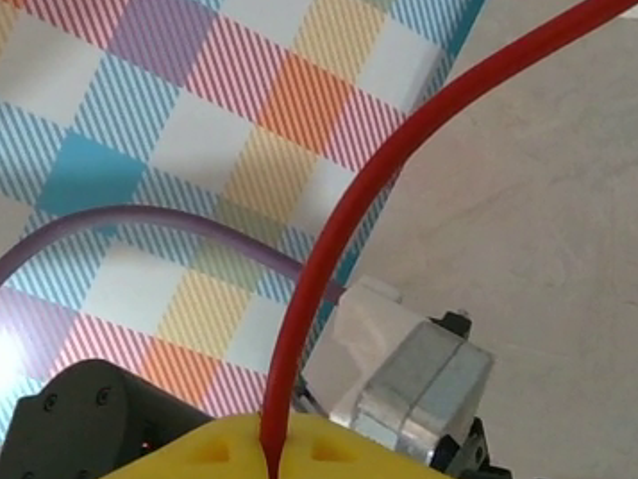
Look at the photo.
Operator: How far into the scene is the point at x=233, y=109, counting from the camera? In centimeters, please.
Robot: Its depth is about 74.3 cm.
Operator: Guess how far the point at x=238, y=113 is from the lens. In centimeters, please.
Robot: I'd estimate 74.7 cm.
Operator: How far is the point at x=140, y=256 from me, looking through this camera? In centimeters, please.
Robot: Maybe 74.7 cm.
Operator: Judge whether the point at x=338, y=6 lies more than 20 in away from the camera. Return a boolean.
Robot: True
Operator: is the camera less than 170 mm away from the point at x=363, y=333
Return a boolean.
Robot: False
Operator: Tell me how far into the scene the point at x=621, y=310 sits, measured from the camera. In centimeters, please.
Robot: 48.2 cm or so.
